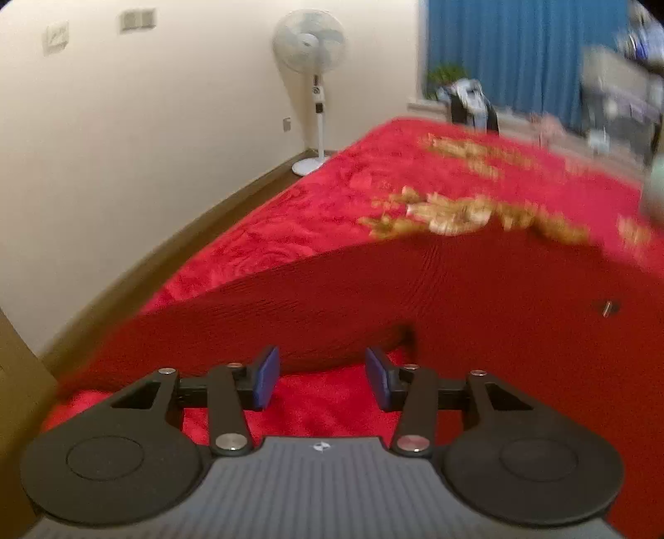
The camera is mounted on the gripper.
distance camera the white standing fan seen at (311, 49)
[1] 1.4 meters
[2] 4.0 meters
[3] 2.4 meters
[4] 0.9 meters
1
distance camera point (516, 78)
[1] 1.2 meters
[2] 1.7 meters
2
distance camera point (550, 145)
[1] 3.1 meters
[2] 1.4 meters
2
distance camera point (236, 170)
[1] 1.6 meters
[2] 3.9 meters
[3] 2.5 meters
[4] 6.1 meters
1
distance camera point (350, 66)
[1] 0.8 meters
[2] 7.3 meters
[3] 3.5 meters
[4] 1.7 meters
4
